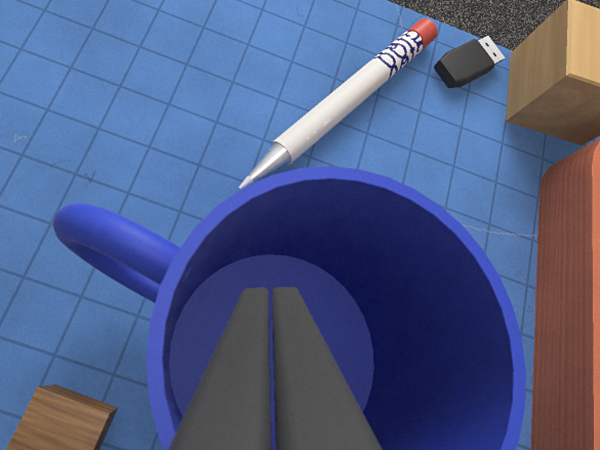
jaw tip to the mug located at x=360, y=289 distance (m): 0.08
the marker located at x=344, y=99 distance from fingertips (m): 0.13
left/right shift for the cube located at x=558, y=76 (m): right: 0.12
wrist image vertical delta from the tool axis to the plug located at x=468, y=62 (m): up: 0.01
